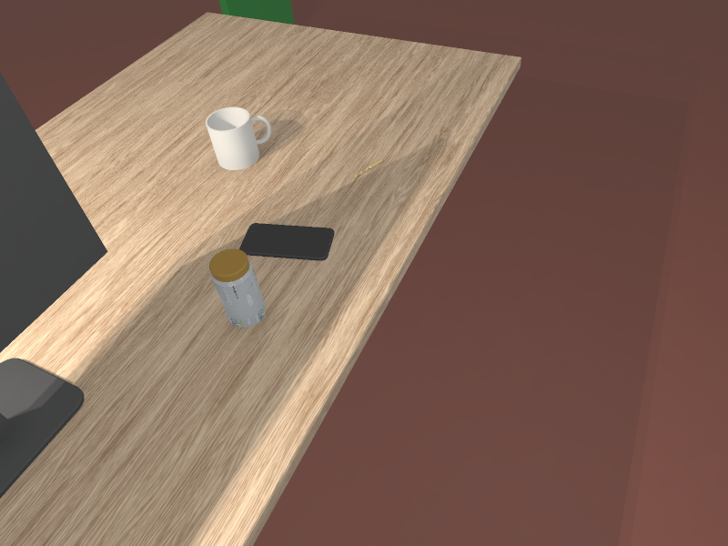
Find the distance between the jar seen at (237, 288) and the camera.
77.3 cm
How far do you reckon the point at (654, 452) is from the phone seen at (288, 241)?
102.8 cm
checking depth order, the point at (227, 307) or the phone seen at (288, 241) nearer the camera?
the point at (227, 307)
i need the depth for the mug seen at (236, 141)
107.5 cm
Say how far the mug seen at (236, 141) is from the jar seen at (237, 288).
42.0 cm
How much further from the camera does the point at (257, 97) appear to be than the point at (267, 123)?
19.2 cm
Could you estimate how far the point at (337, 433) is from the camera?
140.0 cm
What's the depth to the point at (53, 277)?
76.2 cm
